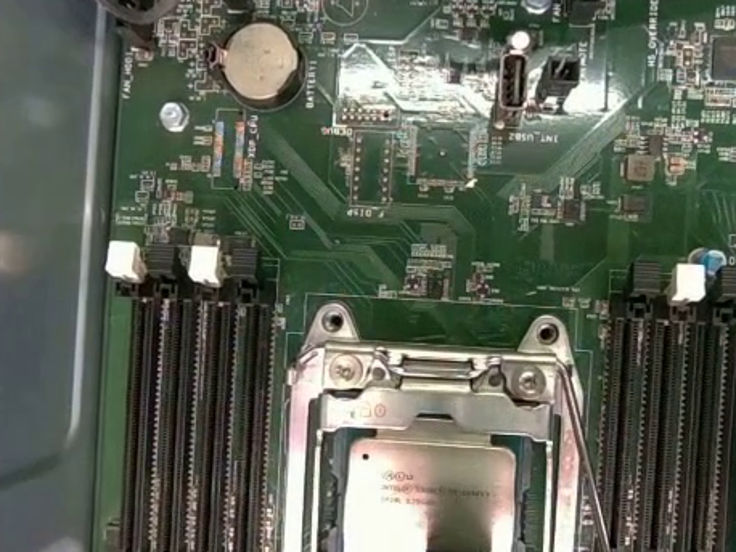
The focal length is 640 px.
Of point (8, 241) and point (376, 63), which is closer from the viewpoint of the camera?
point (8, 241)

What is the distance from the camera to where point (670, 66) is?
0.532 ft

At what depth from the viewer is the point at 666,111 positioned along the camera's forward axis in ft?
0.531

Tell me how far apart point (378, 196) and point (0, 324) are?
92 millimetres

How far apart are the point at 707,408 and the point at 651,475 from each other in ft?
0.073

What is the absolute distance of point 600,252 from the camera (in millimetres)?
162

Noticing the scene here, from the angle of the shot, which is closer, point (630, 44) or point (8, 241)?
point (8, 241)

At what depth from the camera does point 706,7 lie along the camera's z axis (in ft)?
0.532

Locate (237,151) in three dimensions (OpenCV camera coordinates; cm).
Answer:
(-3.5, -3.3, 17.4)

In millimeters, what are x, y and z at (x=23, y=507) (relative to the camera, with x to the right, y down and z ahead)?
(-79, 54, 149)

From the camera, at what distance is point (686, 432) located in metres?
0.153

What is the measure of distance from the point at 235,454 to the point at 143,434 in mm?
25

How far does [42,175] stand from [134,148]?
0.029 m

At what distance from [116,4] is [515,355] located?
129 mm

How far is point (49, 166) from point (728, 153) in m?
0.168

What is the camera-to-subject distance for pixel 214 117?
0.575 ft

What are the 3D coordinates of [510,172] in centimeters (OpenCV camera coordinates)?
(3.7, -2.7, 16.6)

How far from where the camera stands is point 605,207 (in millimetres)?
162

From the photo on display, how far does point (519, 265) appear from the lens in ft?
0.538

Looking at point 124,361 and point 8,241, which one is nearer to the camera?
point 8,241

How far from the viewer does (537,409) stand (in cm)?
15.5
